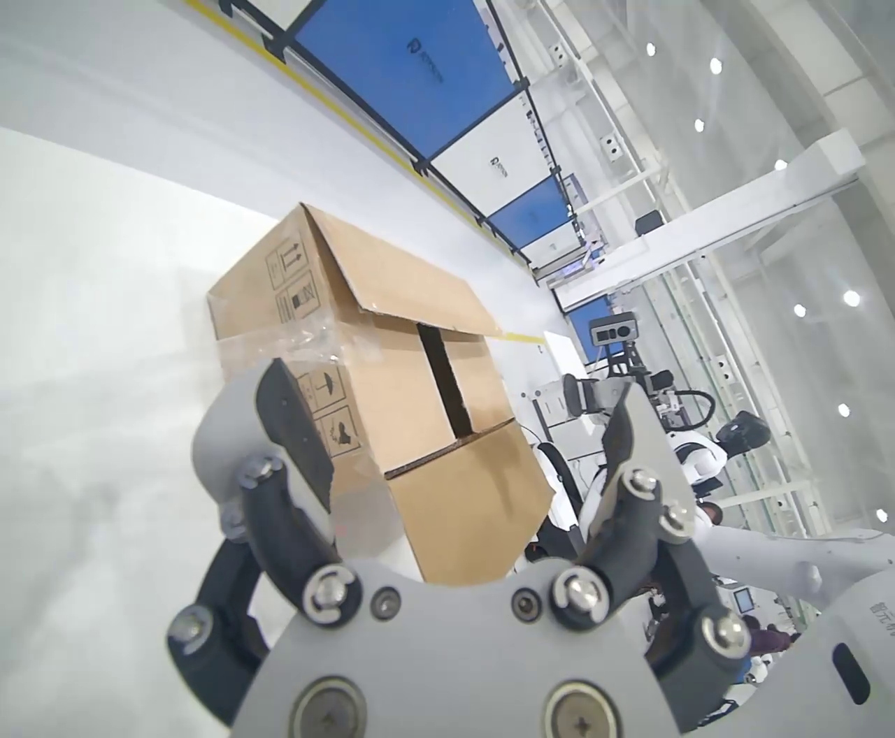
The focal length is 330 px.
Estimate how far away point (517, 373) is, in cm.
325.5
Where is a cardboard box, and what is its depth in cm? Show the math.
Location: (414, 398)
Edges: (279, 223), (519, 553)
Span in the image = √((519 − 279)² + (553 − 223)²) = 408 px
Physical span ≈ 37.0 cm
Depth = focal length × physical span ÷ span in the image = 330 × 37.0 ÷ 408 = 29.9 cm
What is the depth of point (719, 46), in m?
4.636
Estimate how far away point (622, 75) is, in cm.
526.1
